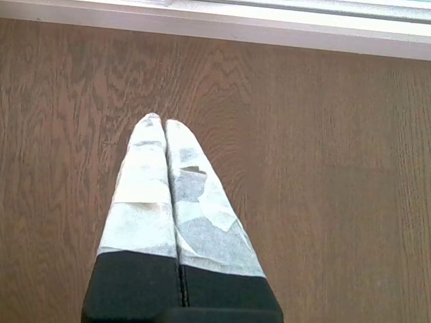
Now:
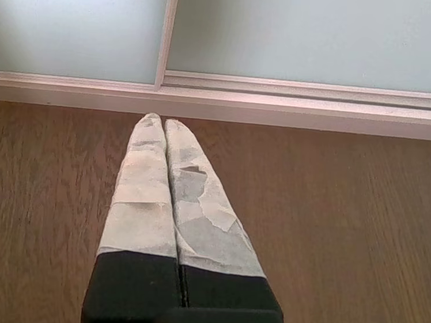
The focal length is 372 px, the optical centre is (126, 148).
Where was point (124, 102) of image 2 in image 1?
[129, 19]
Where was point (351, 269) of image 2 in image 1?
[373, 213]
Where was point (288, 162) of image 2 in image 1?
[317, 93]
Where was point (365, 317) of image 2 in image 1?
[380, 262]
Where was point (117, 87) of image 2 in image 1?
[120, 0]
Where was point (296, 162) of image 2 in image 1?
[327, 92]
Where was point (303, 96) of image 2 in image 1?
[347, 13]
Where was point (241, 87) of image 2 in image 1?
[271, 1]
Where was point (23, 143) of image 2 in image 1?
[12, 68]
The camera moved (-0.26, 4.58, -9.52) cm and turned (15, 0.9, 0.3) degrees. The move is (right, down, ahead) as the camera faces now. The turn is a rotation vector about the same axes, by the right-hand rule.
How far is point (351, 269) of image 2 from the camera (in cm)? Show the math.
In image 1: (373, 213)
Lens distortion: small
With the camera's turn undone = (373, 213) rotated by (-15, -0.9, -0.3) degrees = (386, 318)
Disparity in y = 318 - 269 = 49 px
Pixels from centre = 318 - 148 = 170 px
Depth = (focal length × move down - pixels from centre × move ahead) / disparity = (372 × 4.58 - 170 × (-9.52)) / 49 = (1703.76 - (-1618.4)) / 49 = 3322.16 / 49 = 67.8 cm
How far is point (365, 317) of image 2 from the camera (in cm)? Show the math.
In image 1: (380, 262)
Lens distortion: small
With the camera's turn undone = (380, 262) rotated by (-15, -0.9, -0.3) degrees = (404, 377)
Disparity in y = 377 - 317 = 60 px
Pixels from centre = 377 - 148 = 229 px
Depth = (focal length × move down - pixels from centre × move ahead) / disparity = (372 × 4.58 - 229 × (-9.52)) / 60 = (1703.76 - (-2180.08)) / 60 = 3883.84 / 60 = 64.7 cm
